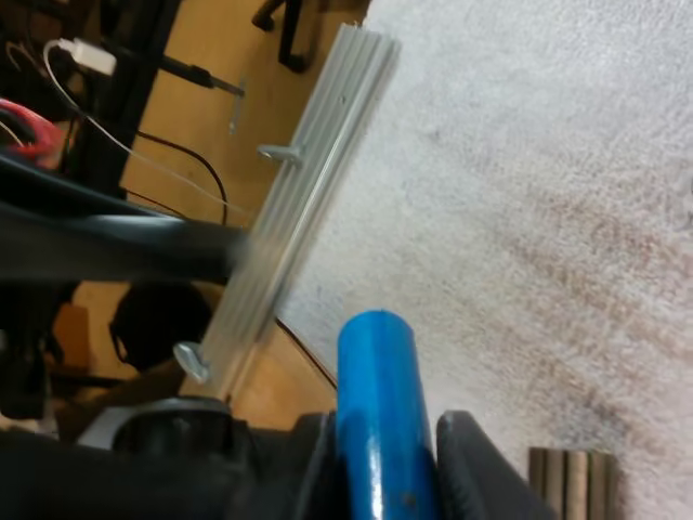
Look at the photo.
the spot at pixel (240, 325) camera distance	61.7 cm
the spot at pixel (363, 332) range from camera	13.3 cm
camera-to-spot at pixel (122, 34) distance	99.7 cm
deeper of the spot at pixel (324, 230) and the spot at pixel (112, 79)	the spot at pixel (112, 79)
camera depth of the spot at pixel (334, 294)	53.8 cm
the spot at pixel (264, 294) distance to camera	60.1 cm
